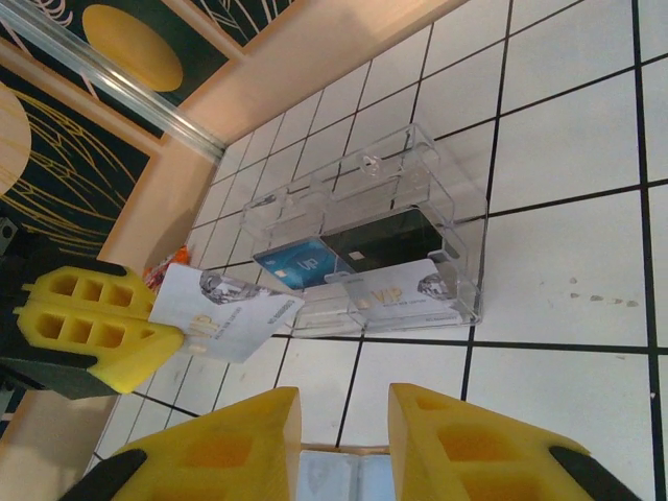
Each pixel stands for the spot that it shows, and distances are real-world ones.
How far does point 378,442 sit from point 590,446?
13.5 cm

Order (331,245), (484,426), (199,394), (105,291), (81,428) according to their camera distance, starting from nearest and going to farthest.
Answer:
(484,426) < (105,291) < (331,245) < (199,394) < (81,428)

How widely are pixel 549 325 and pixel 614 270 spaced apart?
0.047m

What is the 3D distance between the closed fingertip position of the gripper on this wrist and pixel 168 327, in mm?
121

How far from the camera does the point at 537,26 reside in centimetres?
36.7

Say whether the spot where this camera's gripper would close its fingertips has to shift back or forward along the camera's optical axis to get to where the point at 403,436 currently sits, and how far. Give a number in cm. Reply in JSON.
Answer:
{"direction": "back", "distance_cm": 2.0}

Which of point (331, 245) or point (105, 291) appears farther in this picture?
point (331, 245)

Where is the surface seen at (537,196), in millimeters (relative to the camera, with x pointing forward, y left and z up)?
(290, -144, 41)

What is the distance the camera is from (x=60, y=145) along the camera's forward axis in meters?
0.727

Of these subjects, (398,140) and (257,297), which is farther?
(398,140)

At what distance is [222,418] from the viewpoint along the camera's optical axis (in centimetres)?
7.5

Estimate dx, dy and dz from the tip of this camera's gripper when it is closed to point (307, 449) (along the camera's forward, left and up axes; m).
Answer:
(0.235, 0.023, -0.121)

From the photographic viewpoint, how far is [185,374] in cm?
53.9

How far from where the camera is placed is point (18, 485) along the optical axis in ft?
2.073

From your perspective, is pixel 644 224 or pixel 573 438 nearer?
pixel 573 438

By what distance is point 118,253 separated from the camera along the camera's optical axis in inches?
30.38

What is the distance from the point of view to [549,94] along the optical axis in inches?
12.72

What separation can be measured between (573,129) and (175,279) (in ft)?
0.940

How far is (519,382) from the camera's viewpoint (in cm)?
24.3

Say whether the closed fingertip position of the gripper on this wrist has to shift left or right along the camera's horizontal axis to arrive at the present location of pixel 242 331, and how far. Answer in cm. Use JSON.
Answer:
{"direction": "left", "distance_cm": 4.3}

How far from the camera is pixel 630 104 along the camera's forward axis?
271 millimetres

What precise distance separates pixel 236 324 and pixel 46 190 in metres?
0.710

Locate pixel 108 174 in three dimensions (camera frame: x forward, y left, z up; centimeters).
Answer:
(77.6, 42.8, 15.2)

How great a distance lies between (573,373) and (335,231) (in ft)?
0.575

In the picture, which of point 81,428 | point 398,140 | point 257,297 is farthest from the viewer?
point 81,428

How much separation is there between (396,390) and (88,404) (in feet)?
2.609

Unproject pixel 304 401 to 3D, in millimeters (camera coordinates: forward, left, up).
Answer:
(363, 26, -129)
